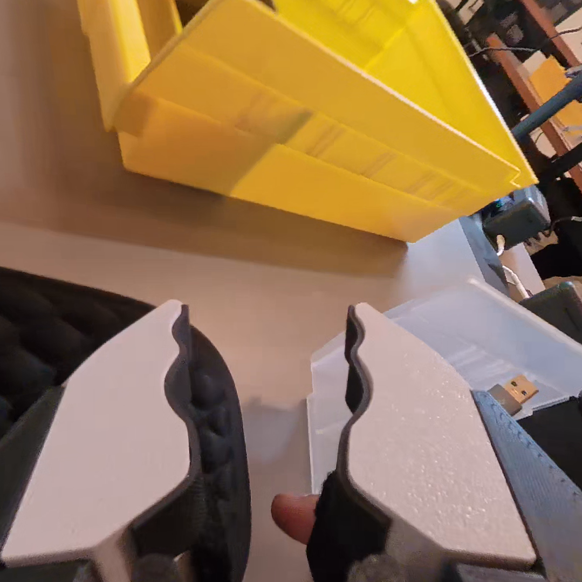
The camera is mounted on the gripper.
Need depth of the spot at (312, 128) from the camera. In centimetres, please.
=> 22.4 cm.
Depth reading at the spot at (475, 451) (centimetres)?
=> 7.7 cm.
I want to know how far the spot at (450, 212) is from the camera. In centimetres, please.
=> 34.9 cm.
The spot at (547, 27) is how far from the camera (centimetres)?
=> 205.3 cm.
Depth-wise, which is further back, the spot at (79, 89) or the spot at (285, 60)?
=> The spot at (79, 89).
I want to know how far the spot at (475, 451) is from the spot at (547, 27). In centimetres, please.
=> 251.3 cm.
